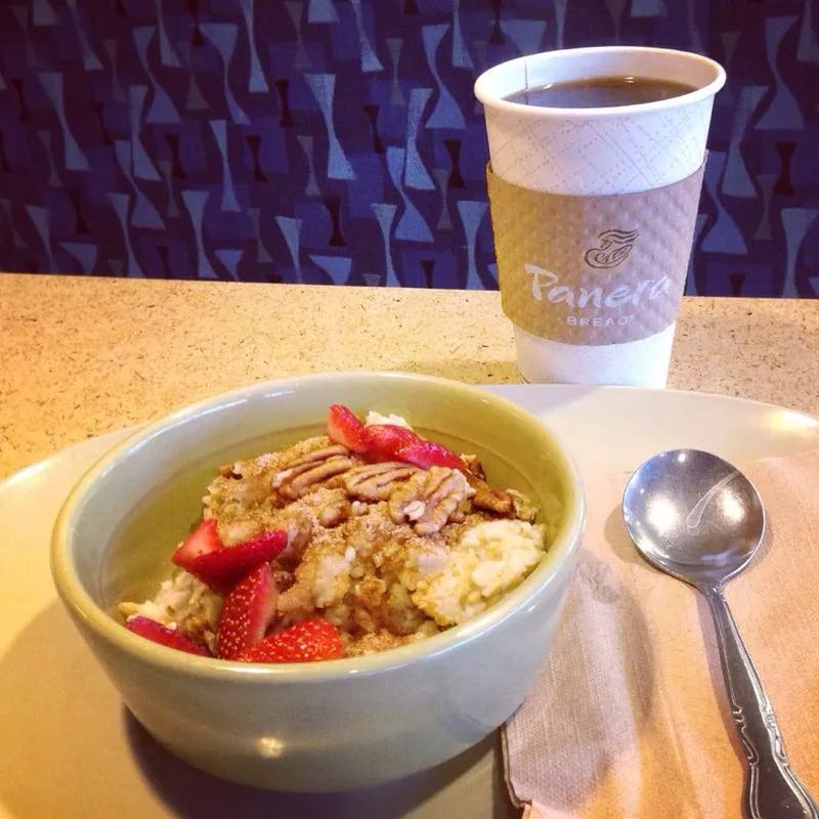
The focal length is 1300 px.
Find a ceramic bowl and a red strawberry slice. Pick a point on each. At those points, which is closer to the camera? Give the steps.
Ceramic bowl: pixel (338, 692), depth ≈ 32.4 cm
Red strawberry slice: pixel (233, 560), depth ≈ 38.3 cm
Compare the depths: 32.4 < 38.3
Closer: ceramic bowl
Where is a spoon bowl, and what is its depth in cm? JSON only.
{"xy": [694, 516], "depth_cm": 43.5}
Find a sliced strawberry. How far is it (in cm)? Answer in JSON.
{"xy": [298, 644], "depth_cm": 35.2}
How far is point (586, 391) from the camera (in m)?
0.493
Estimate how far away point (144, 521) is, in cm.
41.0
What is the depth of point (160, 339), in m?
0.602
